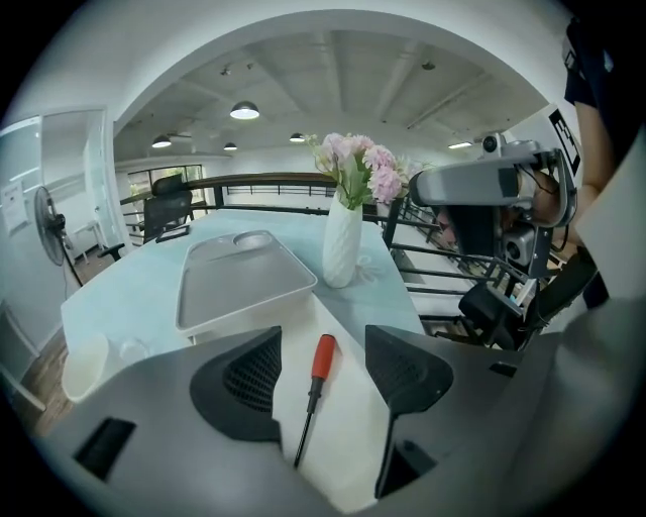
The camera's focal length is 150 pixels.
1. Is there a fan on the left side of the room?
Yes, a standing fan is on the left.
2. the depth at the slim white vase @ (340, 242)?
Depth: 0.279 m.
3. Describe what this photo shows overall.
A gripper reaches over a pale blue table that holds a grey tray, a white vase of pink flowers and a screwdriver lying between the gripper's jaws. Behind the table is a dark railing in a bright white room with an arched opening and hanging lamps. A standing fan and an office chair are on the left, and part of a person and another device are on the right.
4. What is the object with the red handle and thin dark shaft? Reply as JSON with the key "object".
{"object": "screwdriver"}
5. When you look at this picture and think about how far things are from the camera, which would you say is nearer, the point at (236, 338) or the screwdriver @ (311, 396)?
The point at (236, 338) is nearer the lens.
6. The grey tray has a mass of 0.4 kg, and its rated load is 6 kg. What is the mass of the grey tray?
0.4 kg
